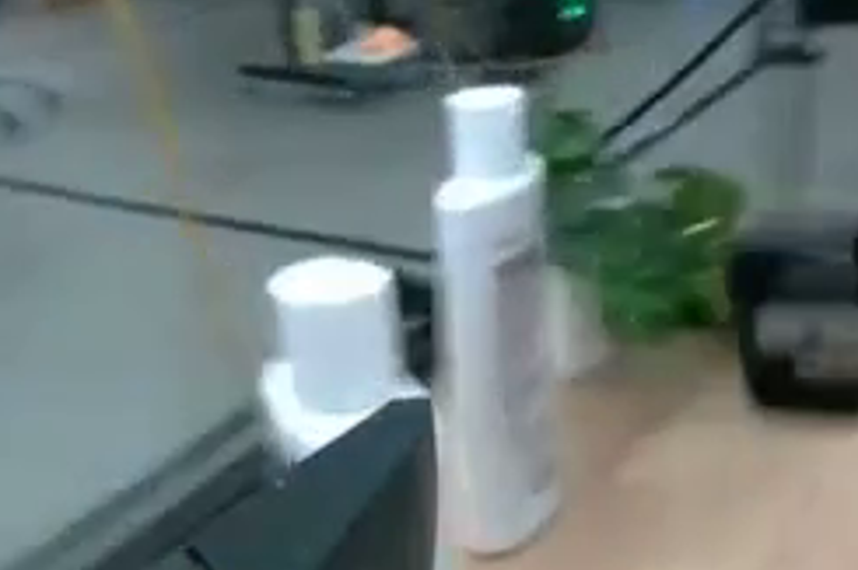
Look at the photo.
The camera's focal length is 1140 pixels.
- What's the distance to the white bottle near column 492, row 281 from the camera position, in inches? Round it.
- 16 in
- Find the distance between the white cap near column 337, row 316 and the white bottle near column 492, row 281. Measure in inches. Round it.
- 6 in
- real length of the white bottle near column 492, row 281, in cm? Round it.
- 18 cm
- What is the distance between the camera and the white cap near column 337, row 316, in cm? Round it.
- 26 cm
